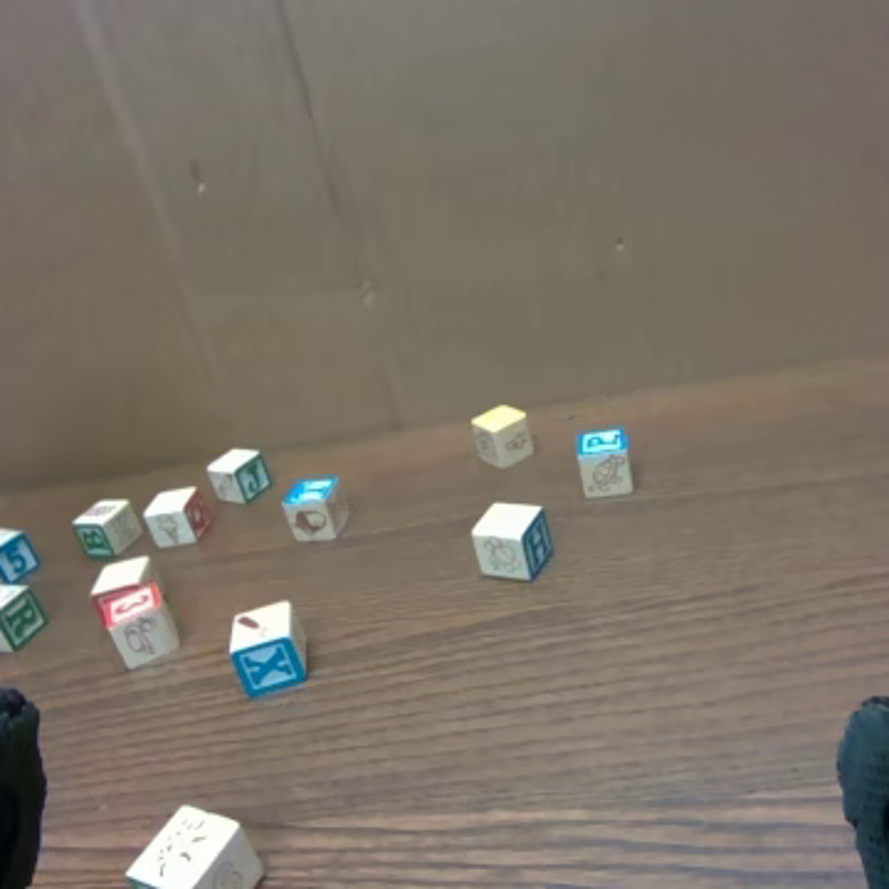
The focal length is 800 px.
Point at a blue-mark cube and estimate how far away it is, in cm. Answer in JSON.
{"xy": [265, 630], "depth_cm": 39.6}
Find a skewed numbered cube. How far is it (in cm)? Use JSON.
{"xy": [512, 542], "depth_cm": 42.3}
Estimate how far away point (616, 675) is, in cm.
35.6
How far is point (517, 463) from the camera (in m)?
0.56
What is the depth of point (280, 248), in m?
0.61
